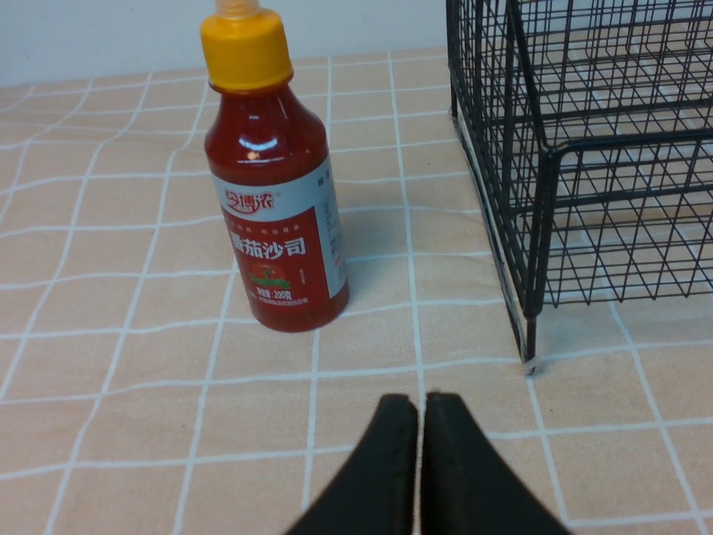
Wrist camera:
[INFO] estimated 3D distance, the point at 123,105 to the point at 224,200 (cm): 29.2
[INFO] estimated 3D distance, the point at 371,182 to the point at 351,474 (cm): 34.0
[INFO] estimated 3D distance, the point at 295,274 to the point at 30,223 (cm): 19.5
